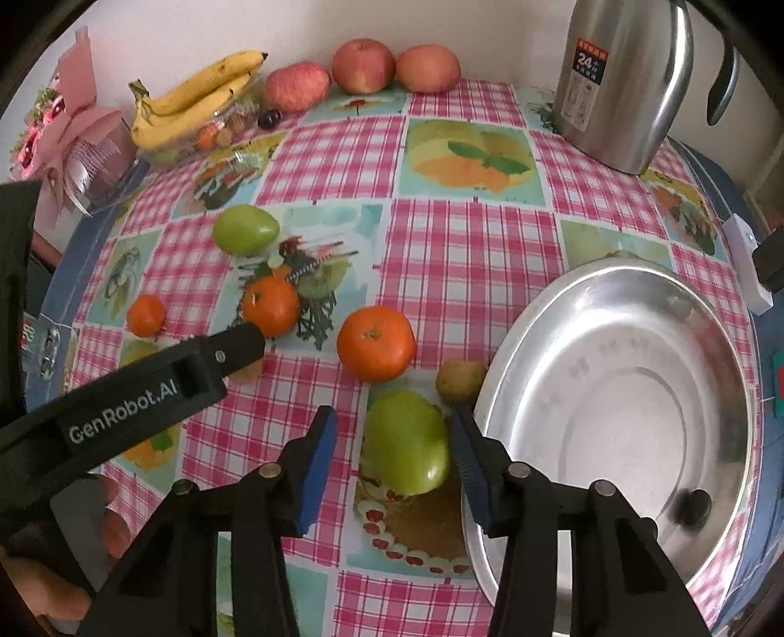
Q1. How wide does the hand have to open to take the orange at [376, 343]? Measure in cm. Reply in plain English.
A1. The true width of the orange at [376, 343] is 3.9 cm.

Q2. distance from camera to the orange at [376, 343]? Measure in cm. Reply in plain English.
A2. The orange at [376, 343] appears at a camera distance of 13.9 cm.

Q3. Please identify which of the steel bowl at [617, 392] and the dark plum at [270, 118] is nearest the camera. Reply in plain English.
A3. In the comparison between the steel bowl at [617, 392] and the dark plum at [270, 118], the closer to the camera is the steel bowl.

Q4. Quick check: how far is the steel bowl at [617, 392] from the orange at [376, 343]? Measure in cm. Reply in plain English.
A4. The Euclidean distance from the steel bowl at [617, 392] to the orange at [376, 343] measures 14.9 cm.

